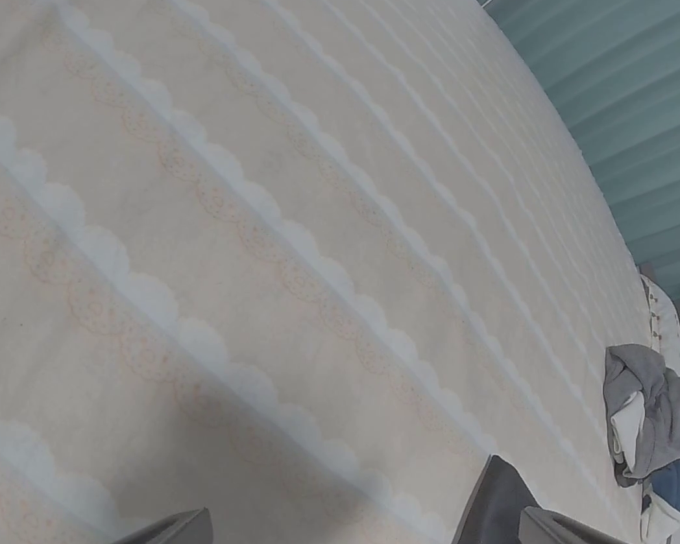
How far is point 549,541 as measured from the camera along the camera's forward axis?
0.057m

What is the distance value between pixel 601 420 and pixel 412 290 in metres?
0.410

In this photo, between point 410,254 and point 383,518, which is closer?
point 383,518

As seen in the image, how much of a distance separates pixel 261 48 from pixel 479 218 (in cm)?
23.5

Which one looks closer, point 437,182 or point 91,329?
point 91,329

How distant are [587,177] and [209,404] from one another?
1146 millimetres

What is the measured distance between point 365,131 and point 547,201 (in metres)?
0.378

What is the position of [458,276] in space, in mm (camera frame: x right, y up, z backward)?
(93, -1, -259)

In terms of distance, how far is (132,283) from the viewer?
13.0 centimetres

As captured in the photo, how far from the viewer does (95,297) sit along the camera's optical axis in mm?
120

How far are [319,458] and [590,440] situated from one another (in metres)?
0.408

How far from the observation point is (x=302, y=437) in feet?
0.472

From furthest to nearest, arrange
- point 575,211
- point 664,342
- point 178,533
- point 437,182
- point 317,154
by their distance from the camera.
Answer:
point 664,342 → point 575,211 → point 437,182 → point 317,154 → point 178,533

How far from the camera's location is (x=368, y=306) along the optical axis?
0.196m

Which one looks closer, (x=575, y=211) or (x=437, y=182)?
(x=437, y=182)

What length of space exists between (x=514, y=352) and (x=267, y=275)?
23.0 centimetres

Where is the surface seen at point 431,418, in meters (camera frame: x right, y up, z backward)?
(0.057, -0.090, -0.193)

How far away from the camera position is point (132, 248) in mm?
135

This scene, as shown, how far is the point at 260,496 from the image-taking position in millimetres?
122

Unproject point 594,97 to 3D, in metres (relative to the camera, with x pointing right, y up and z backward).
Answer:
(0.975, 0.755, -1.103)

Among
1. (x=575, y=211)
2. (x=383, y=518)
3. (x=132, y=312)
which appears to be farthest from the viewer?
(x=575, y=211)

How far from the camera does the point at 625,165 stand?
1.149 meters

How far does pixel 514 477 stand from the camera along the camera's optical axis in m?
0.196
